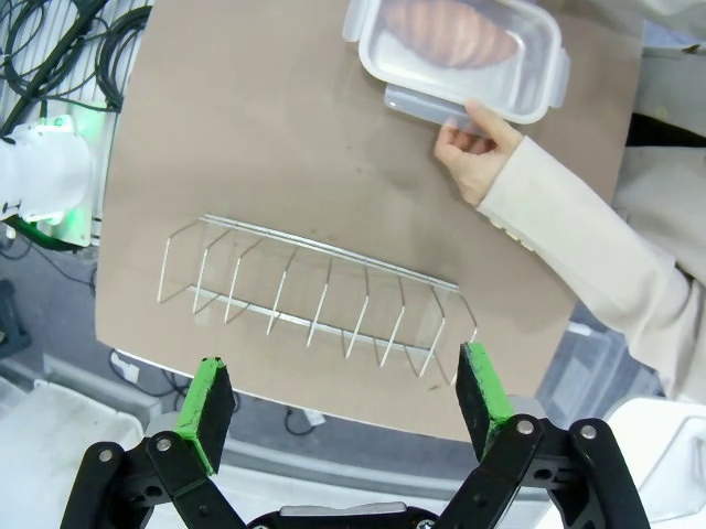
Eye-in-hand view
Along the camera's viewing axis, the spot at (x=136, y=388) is 1.501 metres out.
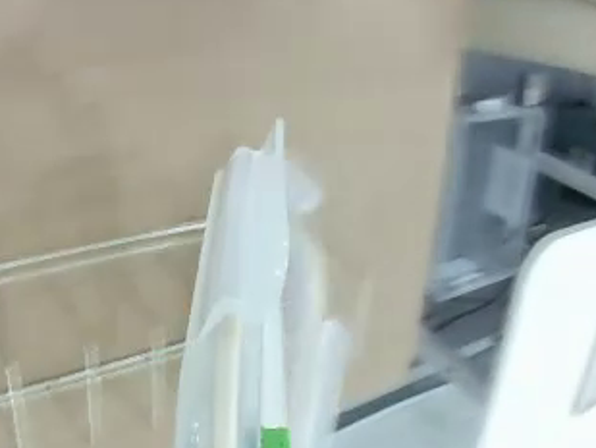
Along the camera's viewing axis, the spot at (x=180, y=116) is 0.435 metres out.
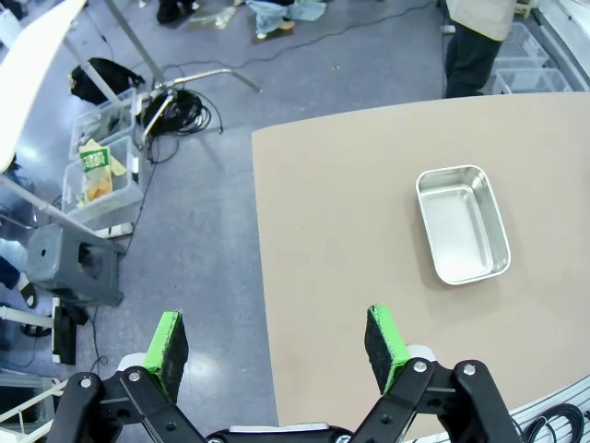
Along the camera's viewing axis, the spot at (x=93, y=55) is 2.383 metres out.
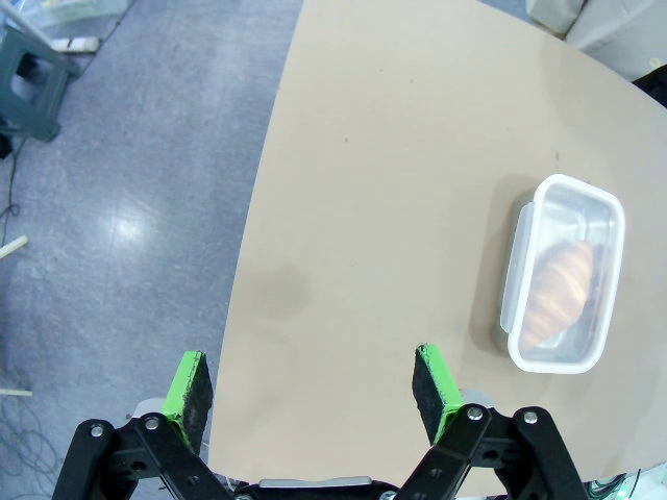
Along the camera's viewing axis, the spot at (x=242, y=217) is 1.172 metres out.
